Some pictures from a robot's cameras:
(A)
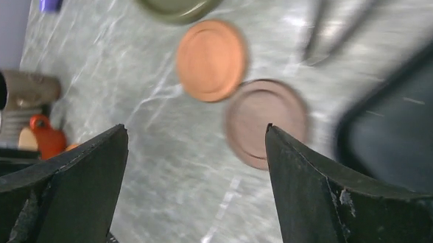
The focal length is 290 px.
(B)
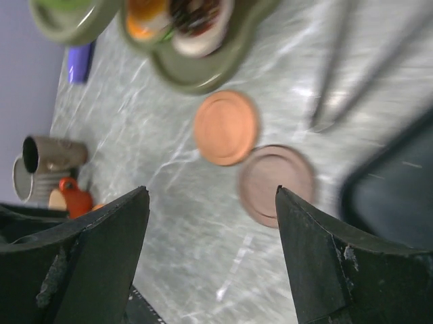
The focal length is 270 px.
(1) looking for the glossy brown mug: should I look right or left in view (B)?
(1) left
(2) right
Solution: 1
